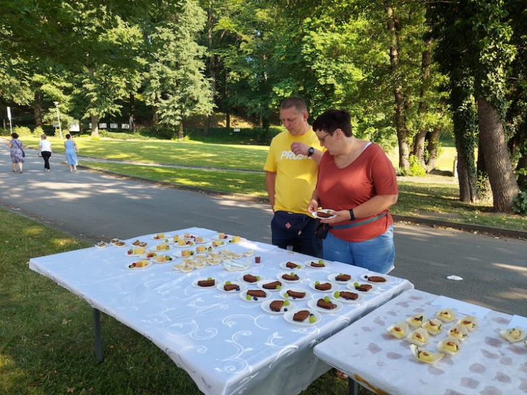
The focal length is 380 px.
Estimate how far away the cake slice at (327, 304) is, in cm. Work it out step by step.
Edge pixels: (317, 300), (336, 306)
Real size ~ 11.6 cm
Apparent size = sqrt((336 - 317)**2 + (306 - 300)**2) = 20 px
Distance = focal length * real size / apparent size = 380 * 11.6 / 20 = 220.4 cm
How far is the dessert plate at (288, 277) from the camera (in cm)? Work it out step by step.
Edge pixels: (276, 277), (301, 277)
Real size ~ 17.7 cm
Apparent size = 301 - 276 = 25 px
Distance = focal length * real size / apparent size = 380 * 17.7 / 25 = 269.0 cm
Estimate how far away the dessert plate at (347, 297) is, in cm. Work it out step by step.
Edge pixels: (332, 294), (362, 299)
Real size ~ 18.7 cm
Apparent size = sqrt((362 - 332)**2 + (299 - 294)**2) = 30 px
Distance = focal length * real size / apparent size = 380 * 18.7 / 30 = 236.9 cm
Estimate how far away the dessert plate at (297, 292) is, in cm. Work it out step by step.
Edge pixels: (279, 293), (310, 293)
Real size ~ 19.7 cm
Apparent size = 310 - 279 = 31 px
Distance = focal length * real size / apparent size = 380 * 19.7 / 31 = 241.5 cm
